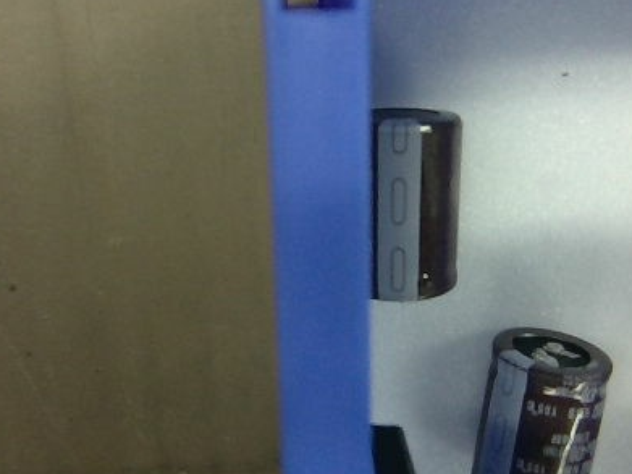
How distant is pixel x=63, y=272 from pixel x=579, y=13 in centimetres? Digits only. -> 18.3
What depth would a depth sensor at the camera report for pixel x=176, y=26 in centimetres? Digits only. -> 23.5
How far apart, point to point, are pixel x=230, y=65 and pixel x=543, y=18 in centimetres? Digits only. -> 9.8
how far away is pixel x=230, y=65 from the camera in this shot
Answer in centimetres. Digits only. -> 23.9
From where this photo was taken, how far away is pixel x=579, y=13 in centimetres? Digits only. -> 19.4
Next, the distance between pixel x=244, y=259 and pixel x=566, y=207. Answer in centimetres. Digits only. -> 10.7
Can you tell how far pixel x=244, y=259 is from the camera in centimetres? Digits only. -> 25.8
